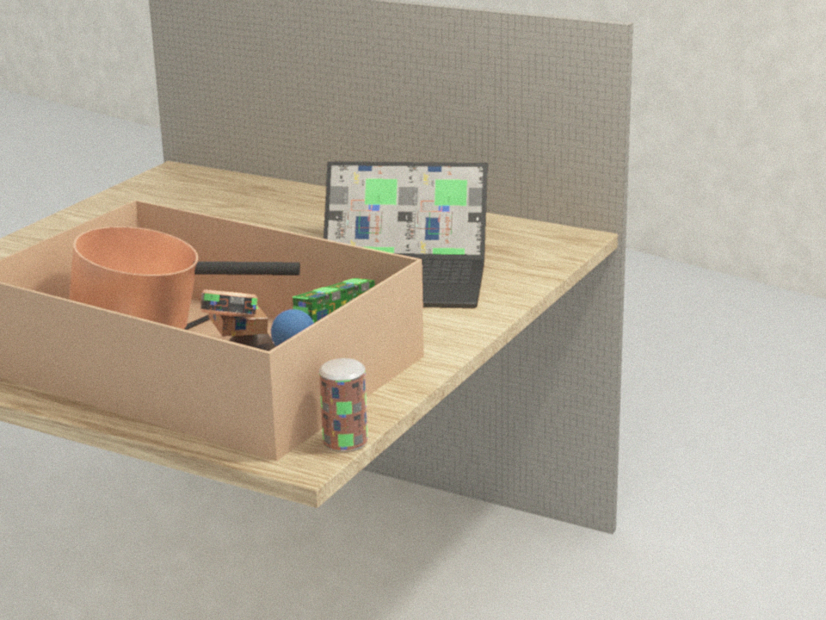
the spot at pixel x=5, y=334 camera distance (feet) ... 7.9
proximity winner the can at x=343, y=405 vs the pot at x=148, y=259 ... can
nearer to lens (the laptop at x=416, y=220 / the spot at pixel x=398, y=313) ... spot at pixel x=398, y=313
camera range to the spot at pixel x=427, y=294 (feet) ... 8.8
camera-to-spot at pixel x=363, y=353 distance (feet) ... 7.6
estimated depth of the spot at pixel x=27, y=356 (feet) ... 7.9
